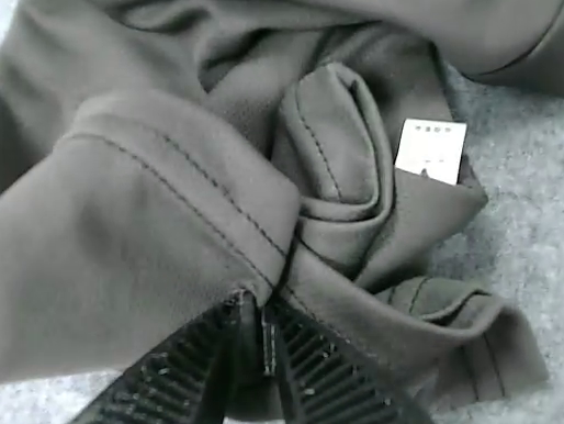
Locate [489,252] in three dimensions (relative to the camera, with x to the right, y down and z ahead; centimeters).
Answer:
(5.9, 1.1, 14.3)

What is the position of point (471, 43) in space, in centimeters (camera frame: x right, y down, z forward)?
(4.6, -4.1, 12.2)

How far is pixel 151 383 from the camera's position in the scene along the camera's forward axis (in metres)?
0.092

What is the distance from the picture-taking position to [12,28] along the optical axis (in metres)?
0.138

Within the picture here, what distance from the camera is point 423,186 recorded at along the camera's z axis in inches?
4.88

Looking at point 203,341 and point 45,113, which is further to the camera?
point 45,113

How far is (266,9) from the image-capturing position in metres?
0.132

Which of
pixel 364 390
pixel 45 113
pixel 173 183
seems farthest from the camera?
pixel 45 113

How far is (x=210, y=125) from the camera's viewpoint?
120 mm

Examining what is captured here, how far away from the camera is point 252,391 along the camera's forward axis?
0.120 meters

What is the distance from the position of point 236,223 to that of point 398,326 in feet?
0.148

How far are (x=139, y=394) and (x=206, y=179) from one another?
1.96 inches

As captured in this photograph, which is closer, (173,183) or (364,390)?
(364,390)

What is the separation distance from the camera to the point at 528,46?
0.121m

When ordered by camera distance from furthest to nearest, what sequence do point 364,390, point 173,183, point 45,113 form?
1. point 45,113
2. point 173,183
3. point 364,390

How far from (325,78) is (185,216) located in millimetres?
50

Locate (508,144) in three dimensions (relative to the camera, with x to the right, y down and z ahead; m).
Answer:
(0.065, -0.019, 0.145)

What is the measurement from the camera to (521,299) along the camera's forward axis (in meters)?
0.142

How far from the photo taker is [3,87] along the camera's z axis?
0.442ft

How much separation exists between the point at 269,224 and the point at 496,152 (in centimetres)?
7.3

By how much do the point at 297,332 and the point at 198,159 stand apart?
4.6 cm

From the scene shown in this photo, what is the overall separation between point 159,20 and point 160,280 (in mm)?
70

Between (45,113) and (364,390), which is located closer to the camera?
(364,390)
